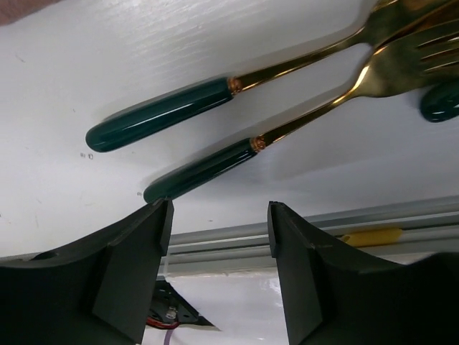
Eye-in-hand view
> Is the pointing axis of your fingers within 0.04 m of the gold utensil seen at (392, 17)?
No
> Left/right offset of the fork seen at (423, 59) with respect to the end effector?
0.079 m right
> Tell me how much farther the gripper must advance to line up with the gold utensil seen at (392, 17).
0.026 m
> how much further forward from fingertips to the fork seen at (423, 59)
0.019 m
